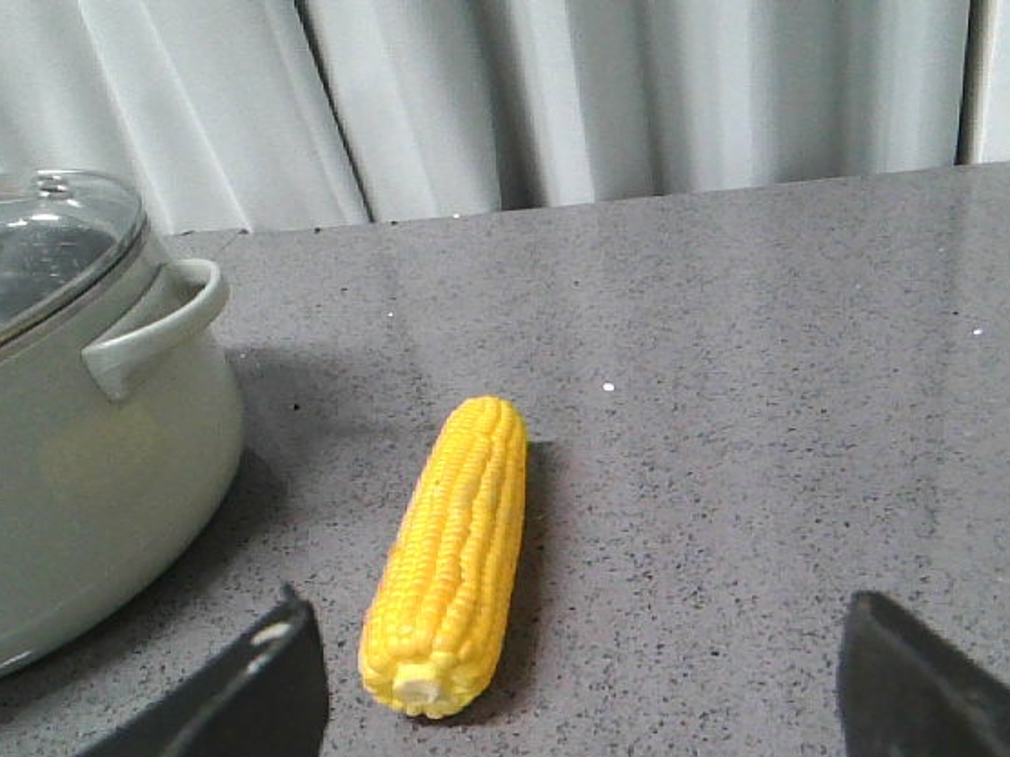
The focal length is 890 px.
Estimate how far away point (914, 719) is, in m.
0.094
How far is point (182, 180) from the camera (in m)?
0.735
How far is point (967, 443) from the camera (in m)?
0.398
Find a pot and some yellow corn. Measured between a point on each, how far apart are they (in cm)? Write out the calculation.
Pot: at (117, 409), depth ≈ 35.3 cm
Yellow corn: at (435, 625), depth ≈ 29.7 cm
Difference in the image plane ≈ 15.2 cm
Depth difference = 35.3 − 29.7 = 5.6 cm
Distance = √(difference in the image plane² + depth difference²) = √(15.2² + 5.6²) = 16.2 cm
